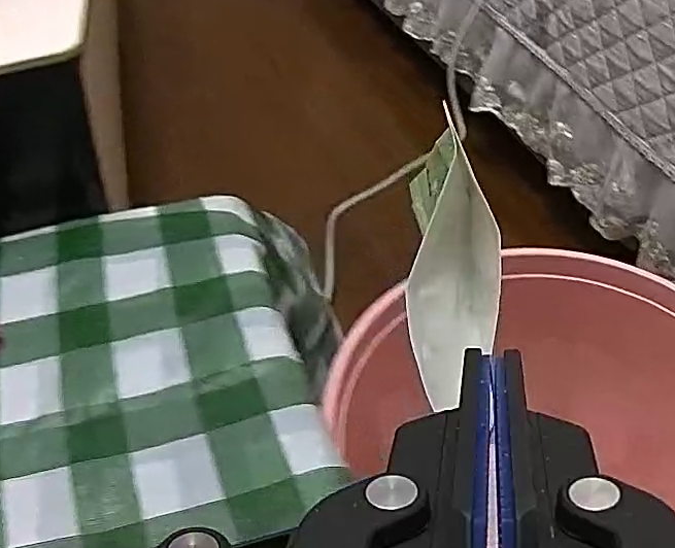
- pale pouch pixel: (459, 249)
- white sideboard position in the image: (22, 1)
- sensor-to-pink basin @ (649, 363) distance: 37.0 centimeters.
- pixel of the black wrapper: Not in this picture.
